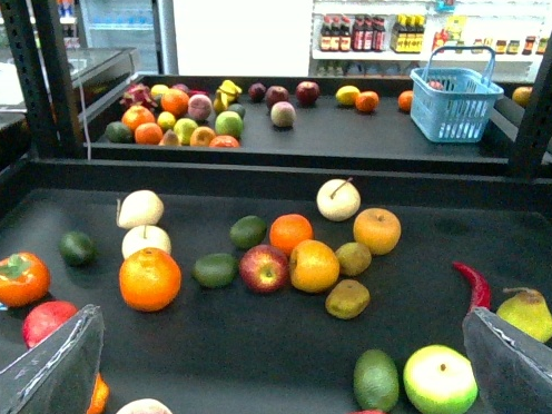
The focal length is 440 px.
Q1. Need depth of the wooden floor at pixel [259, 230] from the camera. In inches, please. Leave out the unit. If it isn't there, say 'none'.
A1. none

Q2. Give me the range from the camera to the lemon at pixel [350, 95]. In inches, please. Leave out the unit. If it isn't there, say 'none'.
A2. 66.4

